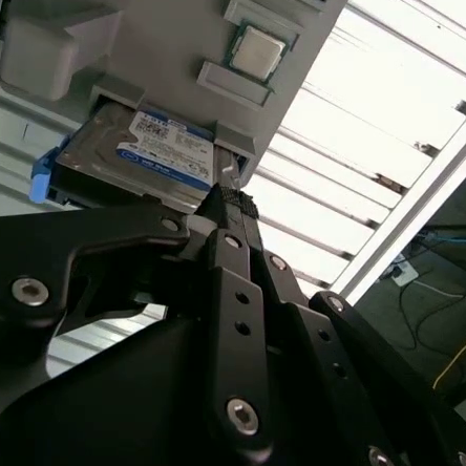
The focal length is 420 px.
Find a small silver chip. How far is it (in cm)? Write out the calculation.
Location: (257, 49)
Endpoints: (236, 44), (277, 64)
Span in pixels = √((277 - 236)² + (64 - 44)²) = 46 px
Actual span ≈ 3.3 cm
Distance = focal length × actual span / span in pixels = 420 × 3.3 / 46 = 30.1 cm
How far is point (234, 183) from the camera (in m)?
0.270
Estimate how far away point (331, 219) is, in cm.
38.9
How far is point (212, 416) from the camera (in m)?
0.061
